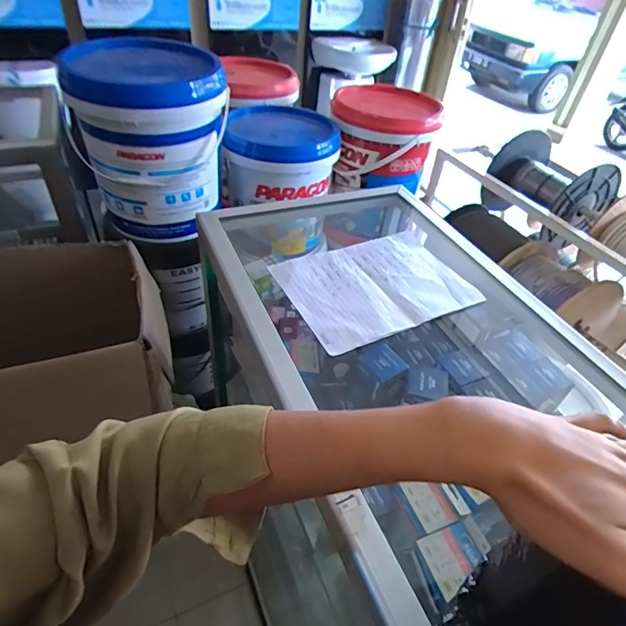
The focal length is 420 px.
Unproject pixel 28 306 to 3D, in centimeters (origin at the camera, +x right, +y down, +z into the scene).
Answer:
(-62.7, -1.4, 93.5)

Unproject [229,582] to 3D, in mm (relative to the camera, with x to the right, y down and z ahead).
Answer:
(-244, 784, 1236)

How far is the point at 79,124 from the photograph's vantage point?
82.4 centimetres

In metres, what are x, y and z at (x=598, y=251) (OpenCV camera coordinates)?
(0.825, -0.178, 1.227)

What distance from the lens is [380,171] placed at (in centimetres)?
118.1

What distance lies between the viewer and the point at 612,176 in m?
1.32

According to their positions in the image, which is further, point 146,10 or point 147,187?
point 146,10

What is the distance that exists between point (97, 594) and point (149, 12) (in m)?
2.78

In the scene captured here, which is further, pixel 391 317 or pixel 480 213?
pixel 480 213

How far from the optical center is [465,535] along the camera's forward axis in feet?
1.54

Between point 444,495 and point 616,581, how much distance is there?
351 mm

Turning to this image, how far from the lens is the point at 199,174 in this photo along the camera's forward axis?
0.90 meters

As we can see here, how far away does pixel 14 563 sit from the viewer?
203mm

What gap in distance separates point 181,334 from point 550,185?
1283 mm

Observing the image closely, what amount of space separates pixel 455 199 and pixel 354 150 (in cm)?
84.7

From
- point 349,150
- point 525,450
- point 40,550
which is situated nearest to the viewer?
point 525,450

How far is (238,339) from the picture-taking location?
1175 millimetres

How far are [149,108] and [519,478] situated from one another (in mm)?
835

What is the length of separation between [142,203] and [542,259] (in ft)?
3.69

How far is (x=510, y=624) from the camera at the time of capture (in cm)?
27.5

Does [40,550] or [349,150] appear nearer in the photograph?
[40,550]

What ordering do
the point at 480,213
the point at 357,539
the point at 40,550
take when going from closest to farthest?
the point at 40,550 → the point at 357,539 → the point at 480,213

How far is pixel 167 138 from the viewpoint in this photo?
81.5 cm
